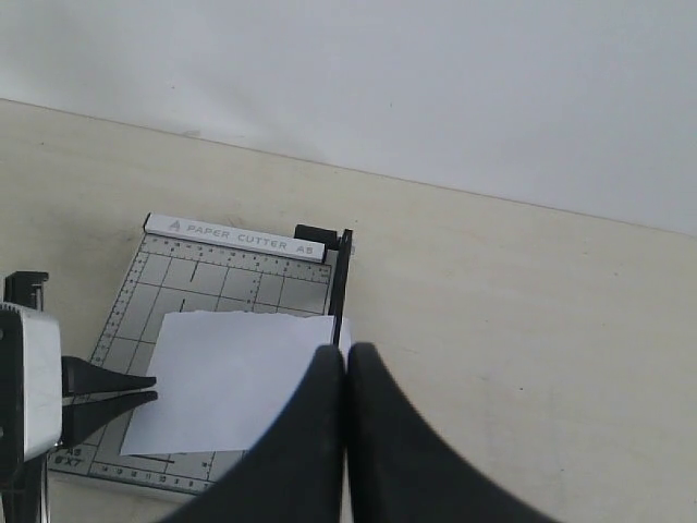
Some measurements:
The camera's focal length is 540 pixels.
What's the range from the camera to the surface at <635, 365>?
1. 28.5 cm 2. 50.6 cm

2

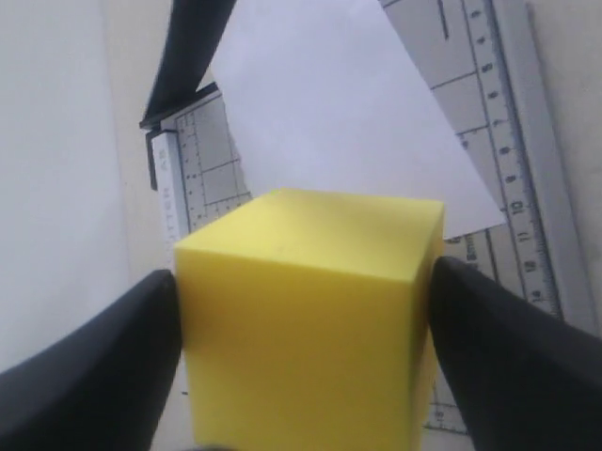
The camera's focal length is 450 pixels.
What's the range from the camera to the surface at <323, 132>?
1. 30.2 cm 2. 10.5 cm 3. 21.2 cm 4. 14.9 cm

3

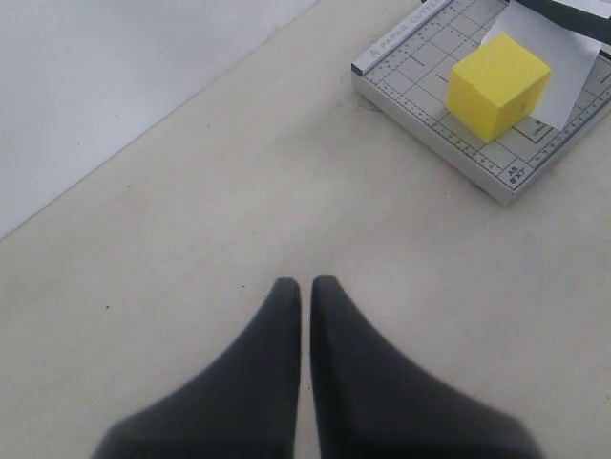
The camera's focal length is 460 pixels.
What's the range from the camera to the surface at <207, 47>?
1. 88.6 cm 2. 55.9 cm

2

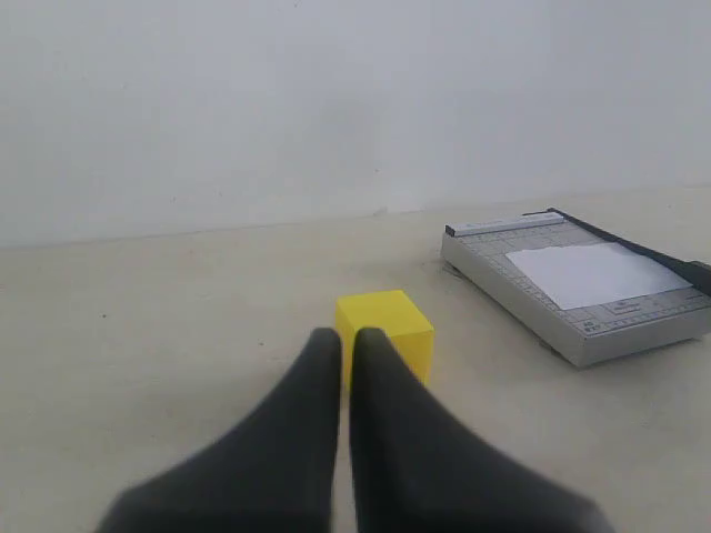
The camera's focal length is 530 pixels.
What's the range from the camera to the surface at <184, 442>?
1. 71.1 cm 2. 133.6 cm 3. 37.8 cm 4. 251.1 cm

3

